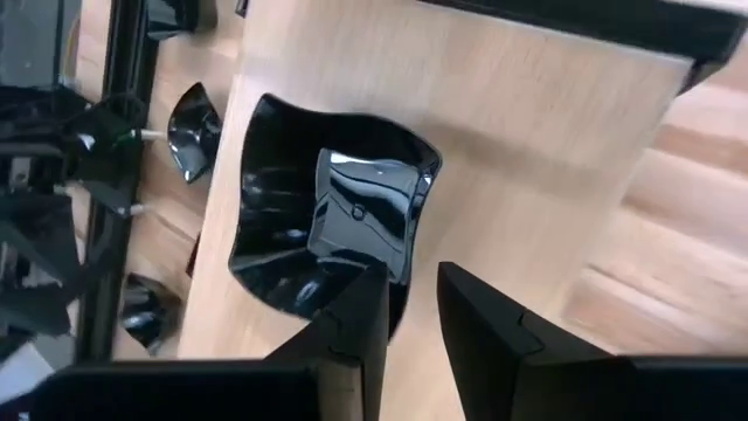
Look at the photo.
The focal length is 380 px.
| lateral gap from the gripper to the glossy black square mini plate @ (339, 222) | 26 millimeters left |
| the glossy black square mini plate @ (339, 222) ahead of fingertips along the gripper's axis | 46 millimeters |
